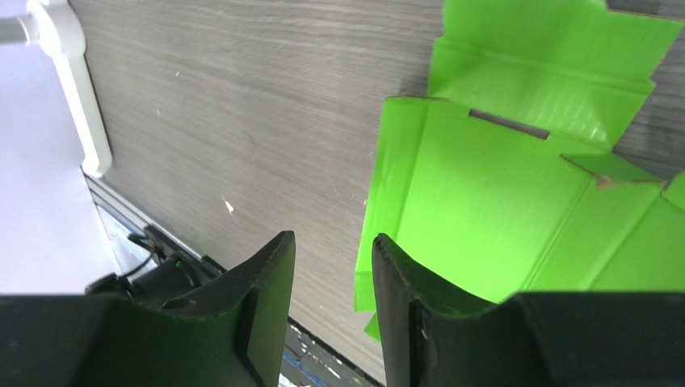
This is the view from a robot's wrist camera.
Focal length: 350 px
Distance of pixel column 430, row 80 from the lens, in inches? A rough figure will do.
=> Its depth is about 7 inches.
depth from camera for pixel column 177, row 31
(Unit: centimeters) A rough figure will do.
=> Pixel column 177, row 31 sits about 28 centimeters away.
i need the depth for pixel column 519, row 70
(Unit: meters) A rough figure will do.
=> Roughly 0.14 meters.
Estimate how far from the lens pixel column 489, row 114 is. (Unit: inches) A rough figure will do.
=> Roughly 6 inches from the viewpoint.
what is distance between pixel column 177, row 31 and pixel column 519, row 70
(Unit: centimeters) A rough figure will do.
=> ~26 centimeters
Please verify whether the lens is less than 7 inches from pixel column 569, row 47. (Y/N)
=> Y.
